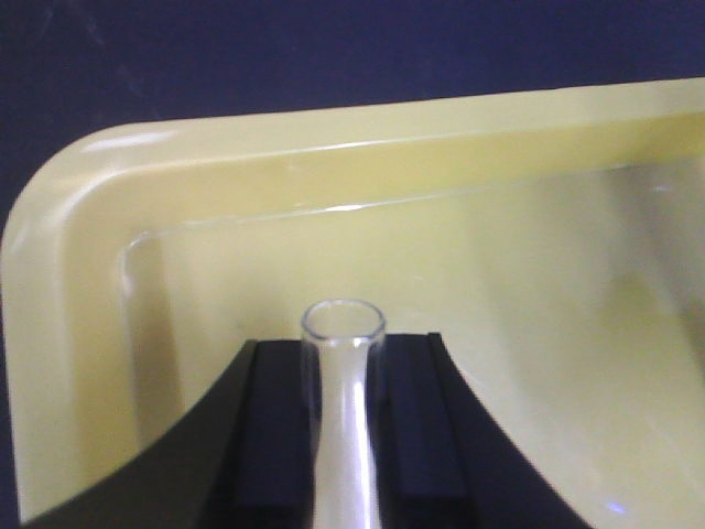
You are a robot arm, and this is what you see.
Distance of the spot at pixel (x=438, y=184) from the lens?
8.1 inches
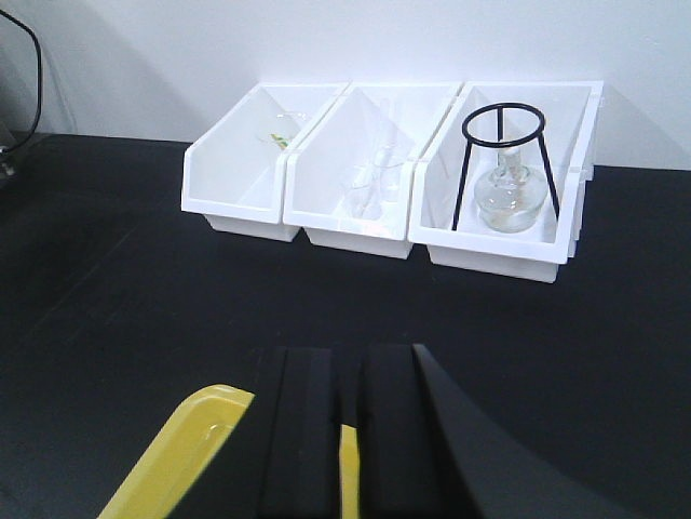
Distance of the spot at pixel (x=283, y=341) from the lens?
22.1 inches
